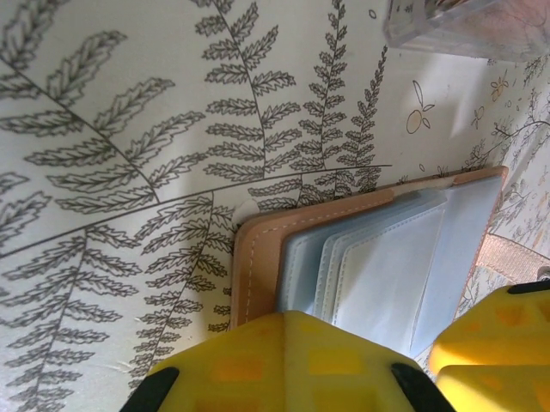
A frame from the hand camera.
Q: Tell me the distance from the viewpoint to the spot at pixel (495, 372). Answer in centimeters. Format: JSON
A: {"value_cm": 9.6}
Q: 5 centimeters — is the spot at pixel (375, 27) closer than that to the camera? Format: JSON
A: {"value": false}
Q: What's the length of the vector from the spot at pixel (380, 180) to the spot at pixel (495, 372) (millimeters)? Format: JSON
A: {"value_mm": 65}
